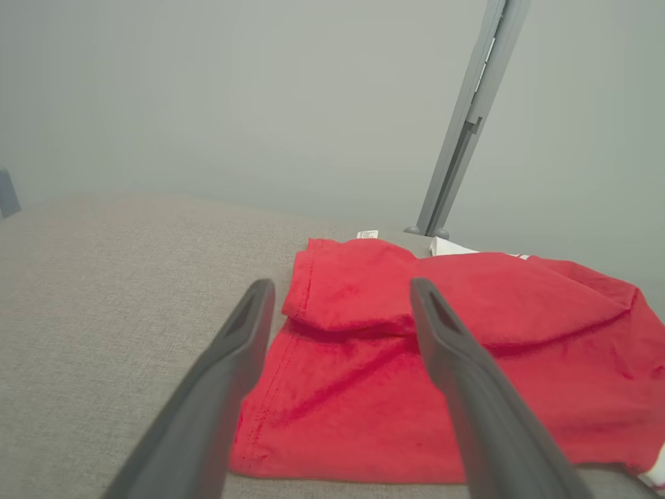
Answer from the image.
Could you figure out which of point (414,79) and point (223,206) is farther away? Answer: point (414,79)
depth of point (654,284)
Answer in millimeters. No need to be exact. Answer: 494
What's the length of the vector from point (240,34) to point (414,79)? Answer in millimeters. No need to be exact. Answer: 334
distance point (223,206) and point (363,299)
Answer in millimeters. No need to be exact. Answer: 290
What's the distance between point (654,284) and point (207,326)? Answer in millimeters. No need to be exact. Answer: 646
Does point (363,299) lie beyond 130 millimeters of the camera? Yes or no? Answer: yes
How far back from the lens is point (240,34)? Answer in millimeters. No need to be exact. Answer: 635
